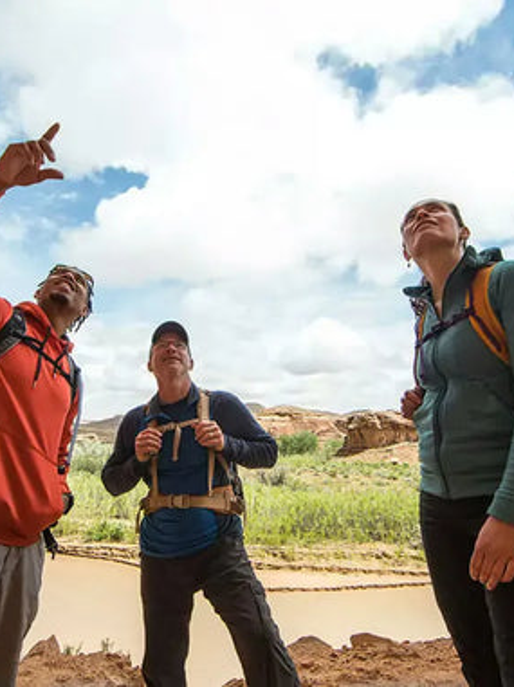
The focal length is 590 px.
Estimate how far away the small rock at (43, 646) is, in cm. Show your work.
Edges: (25, 658), (59, 643)
True span ≈ 22.2 cm
Span in the image = sqrt((59 - 25)^2 + (658 - 643)^2) = 37 px
Distance = focal length * true span / span in the image = 590 * 22.2 / 37 = 354.0 cm
